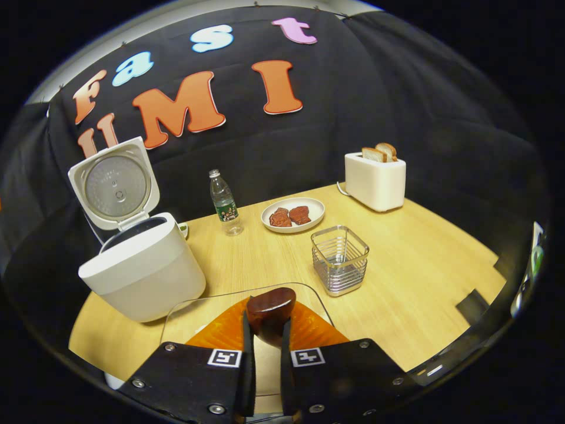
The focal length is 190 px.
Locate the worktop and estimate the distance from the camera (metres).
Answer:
[416, 282], 0.269 metres

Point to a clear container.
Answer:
(192, 312)

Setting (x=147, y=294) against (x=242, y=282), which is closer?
(x=147, y=294)

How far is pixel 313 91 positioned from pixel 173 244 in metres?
0.823

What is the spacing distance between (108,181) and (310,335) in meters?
0.554

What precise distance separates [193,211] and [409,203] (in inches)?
34.84

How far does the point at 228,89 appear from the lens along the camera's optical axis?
573mm

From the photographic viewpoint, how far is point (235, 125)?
659 mm

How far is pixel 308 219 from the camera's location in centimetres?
54.9

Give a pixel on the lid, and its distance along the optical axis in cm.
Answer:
(113,185), 34.1 cm

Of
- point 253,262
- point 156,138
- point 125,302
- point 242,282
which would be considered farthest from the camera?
point 156,138

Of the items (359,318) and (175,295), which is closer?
(359,318)

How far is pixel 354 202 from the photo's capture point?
635 millimetres

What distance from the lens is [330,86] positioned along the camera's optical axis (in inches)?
25.40

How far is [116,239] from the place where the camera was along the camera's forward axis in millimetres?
344

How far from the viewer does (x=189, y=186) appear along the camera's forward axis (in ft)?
2.404

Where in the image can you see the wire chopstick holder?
[339,259]

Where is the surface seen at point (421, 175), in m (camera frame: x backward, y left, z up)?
(-0.715, -0.684, 0.202)

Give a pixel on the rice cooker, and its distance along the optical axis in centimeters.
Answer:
[142,274], 22.5 centimeters

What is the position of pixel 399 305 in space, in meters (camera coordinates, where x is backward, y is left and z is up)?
(-0.238, -0.206, -0.178)

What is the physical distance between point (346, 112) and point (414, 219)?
23.76 inches

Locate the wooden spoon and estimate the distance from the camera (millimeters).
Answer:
(271,309), 91 millimeters

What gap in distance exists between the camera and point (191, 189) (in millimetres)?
740
